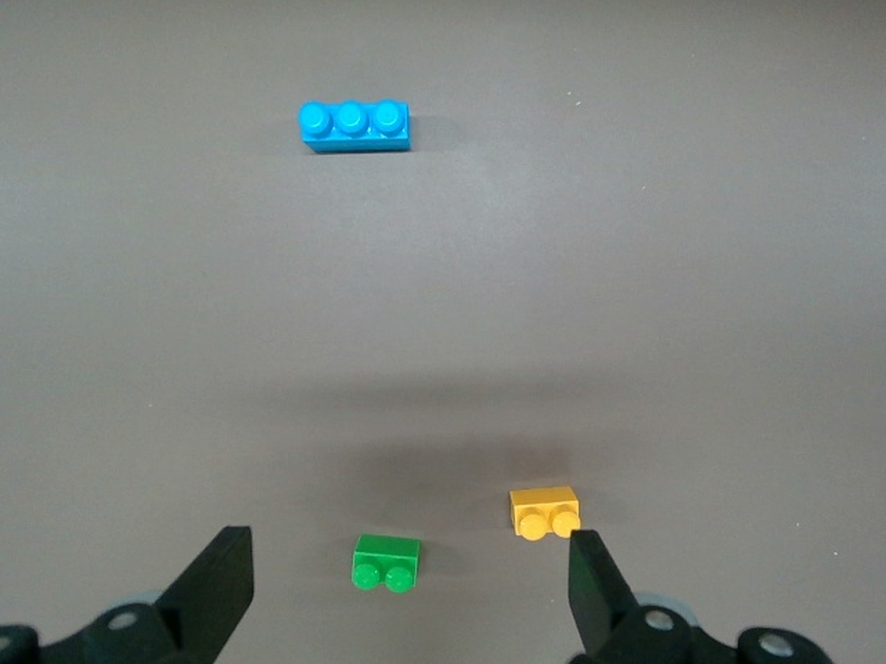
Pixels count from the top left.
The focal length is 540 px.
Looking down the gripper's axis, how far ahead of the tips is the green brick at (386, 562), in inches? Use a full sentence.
Measured along the approach axis, the fingertips are short of the green brick at (386, 562) by 13.3 inches.

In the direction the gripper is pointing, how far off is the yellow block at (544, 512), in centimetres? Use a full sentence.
The forward offset of the yellow block at (544, 512) from the gripper's fingertips along the approach axis is 33.5 centimetres.

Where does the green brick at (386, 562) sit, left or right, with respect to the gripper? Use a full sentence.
From the hand's current position, the green brick at (386, 562) is to the left.

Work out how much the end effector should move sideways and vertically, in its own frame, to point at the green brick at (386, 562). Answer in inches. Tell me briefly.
You'd move 1.9 inches left and 7.3 inches down.

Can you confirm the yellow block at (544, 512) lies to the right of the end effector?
Yes

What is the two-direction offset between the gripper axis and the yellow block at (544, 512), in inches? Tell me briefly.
Move the gripper 4.0 inches right and 5.3 inches down.

